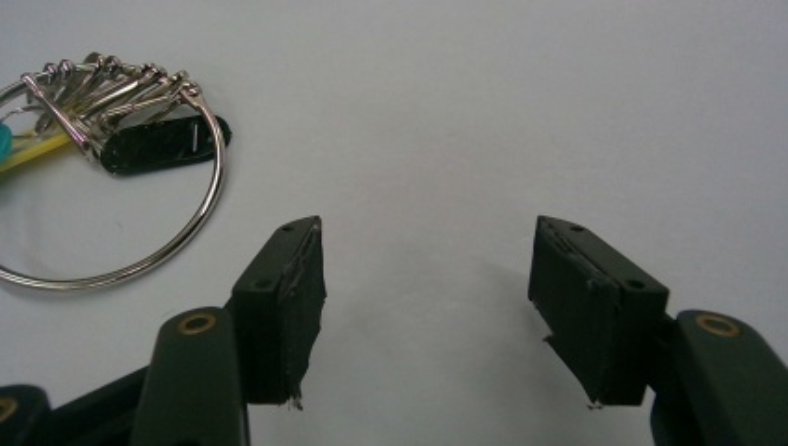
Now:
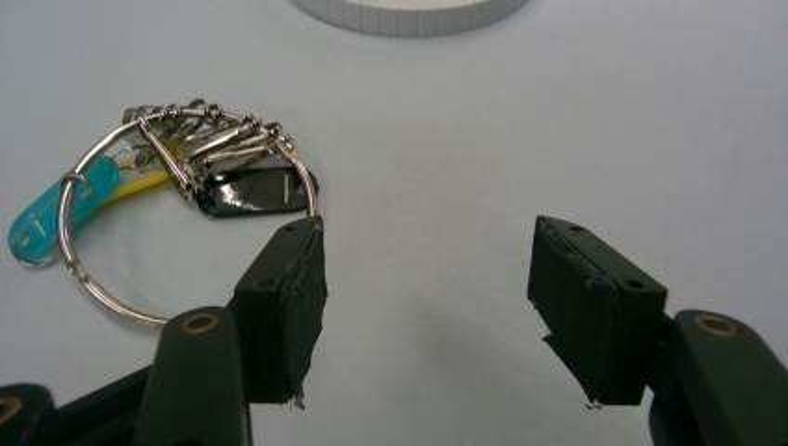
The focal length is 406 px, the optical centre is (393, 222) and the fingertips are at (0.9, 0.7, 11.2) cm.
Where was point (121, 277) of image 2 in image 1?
[20, 246]
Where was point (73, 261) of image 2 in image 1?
out of view
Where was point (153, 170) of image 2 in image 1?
[53, 134]
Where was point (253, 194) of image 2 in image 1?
[161, 148]
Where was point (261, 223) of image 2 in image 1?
[169, 177]
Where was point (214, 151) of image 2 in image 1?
[113, 105]
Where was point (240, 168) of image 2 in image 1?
[146, 123]
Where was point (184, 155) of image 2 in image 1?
[79, 111]
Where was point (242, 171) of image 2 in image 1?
[148, 127]
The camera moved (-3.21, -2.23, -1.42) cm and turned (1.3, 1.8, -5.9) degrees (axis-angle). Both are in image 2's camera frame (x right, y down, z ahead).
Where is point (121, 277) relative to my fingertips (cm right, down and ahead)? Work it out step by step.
Match in image 1: (20, 246)
Lens distortion: small
Without the rotation = (20, 246) rotated by (-1.3, -1.8, 5.9) degrees = (-5, 216)
Shift in x = -5 - 121 = -126 px
Pixels from centre = -5 - 393 = -398 px
Depth = (focal length * move right - pixels from centre * move ahead) / shift = (406 * (-3.21) - (-398) * (-1.42)) / (-126) = (-1303.26 - 565.16) / (-126) = -1868.42 / (-126) = 14.8 cm
Right of the camera = (x - centre x) * depth / focal length = (121 - 393) * 14.8 / 406 = -9.9 cm
Down from the camera = (y - centre y) * depth / focal length = (277 - 222) * 14.8 / 406 = 2.0 cm
From the fingertips = (right, down, depth) - fingertips = (-9.9, 2.0, 14.8) - (0.9, 0.7, 11.2) = (-10.8, 1.3, 3.6) cm
Would closing now pinch that exact spot? no
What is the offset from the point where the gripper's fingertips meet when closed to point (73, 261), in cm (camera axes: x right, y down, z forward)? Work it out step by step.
Match in image 1: out of view, so can't triangulate
Estimated depth ≈ 13.2 cm
Right of the camera = (x - centre x) * depth / focal length = (73 - 393) * 13.2 / 406 = -10.4 cm
Down from the camera = (y - centre y) * depth / focal length = (261 - 222) * 13.2 / 406 = 1.3 cm
From the fingertips = (right, down, depth) - fingertips = (-10.4, 1.3, 13.2) - (0.9, 0.7, 11.2) = (-11.3, 0.6, 2.0) cm
Would closing now pinch that exact spot? no
